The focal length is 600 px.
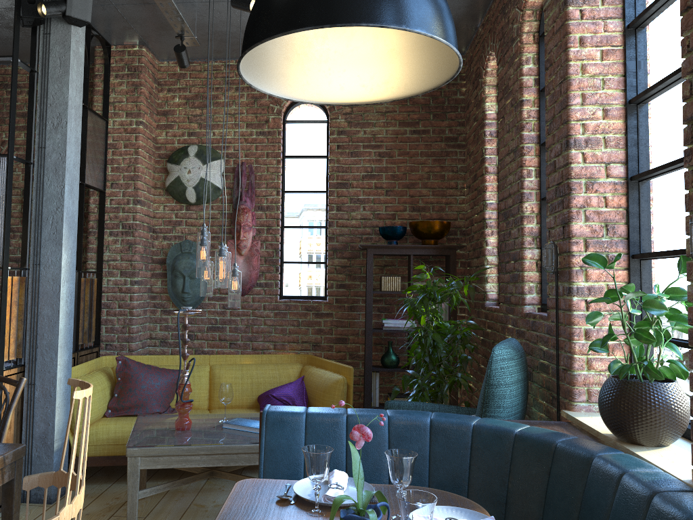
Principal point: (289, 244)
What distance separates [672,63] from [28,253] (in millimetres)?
3519

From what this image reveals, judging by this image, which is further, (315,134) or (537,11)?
(315,134)

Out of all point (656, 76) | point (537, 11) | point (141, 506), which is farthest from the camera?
point (141, 506)

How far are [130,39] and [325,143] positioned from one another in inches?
72.3

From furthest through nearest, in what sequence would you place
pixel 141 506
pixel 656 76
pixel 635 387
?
pixel 141 506 → pixel 656 76 → pixel 635 387

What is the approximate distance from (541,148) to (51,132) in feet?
9.71

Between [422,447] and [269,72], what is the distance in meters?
1.62

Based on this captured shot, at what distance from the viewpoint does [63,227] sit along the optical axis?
372 centimetres

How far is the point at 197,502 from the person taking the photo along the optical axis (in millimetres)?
3686

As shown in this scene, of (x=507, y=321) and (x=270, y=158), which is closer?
(x=507, y=321)

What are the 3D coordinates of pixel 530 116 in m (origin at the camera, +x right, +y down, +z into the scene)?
(1.37, -0.73, 3.40)

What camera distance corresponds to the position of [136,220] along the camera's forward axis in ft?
16.0

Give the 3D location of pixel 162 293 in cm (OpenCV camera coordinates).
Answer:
(-110, 42, 518)

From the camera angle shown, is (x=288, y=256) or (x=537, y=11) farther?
(x=288, y=256)

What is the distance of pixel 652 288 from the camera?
2492mm

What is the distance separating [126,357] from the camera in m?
4.40

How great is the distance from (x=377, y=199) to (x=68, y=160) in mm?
2506

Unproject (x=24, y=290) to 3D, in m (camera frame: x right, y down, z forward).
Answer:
(-1.64, 0.29, 3.69)

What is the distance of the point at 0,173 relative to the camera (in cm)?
352

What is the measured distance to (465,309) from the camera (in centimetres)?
493

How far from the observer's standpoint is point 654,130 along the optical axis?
2485 mm

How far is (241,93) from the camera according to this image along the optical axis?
5242mm

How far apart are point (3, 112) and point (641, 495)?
18.2ft
